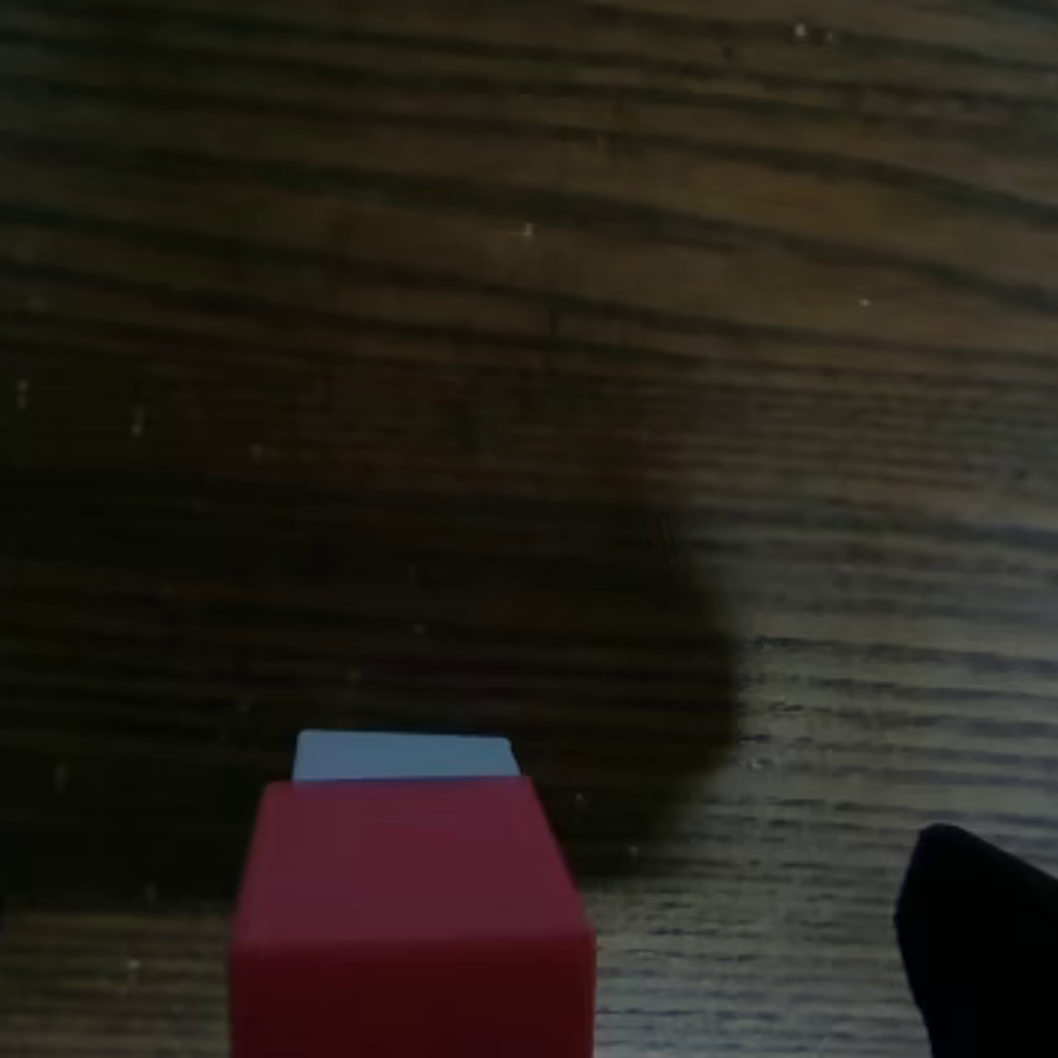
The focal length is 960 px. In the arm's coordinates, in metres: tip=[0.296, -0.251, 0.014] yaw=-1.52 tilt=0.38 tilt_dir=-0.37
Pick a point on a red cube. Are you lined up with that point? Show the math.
Red cube: at (409, 918)
Going straight down, the gripper lands at: (419, 797)
Gap right in the picture ≈ -0.004 m
Gap up in the picture ≈ 0.011 m (measured parallel to the ground, though from here the point appears below the landing spot)
Picture right, in the arm's axes = (cos(yaw), sin(yaw)) = (cos(-1.52), sin(-1.52)) = (0.051, -0.999)
Picture up, in the arm's axes = (-sin(yaw), cos(yaw)) = (0.999, 0.051)
Move = gap right × picture right + gap up × picture up = -0.004 × (0.051, -0.999) + 0.011 × (0.999, 0.051) = (0.011, 0.005) m
Target = tip + move = (0.296, -0.251) + (0.011, 0.005) = (0.307, -0.246) m
Length of the move = √(0.011² + 0.005²) = 0.012 m
Lined up (within 0.02 m)? 0.012 < 0.02, so yes
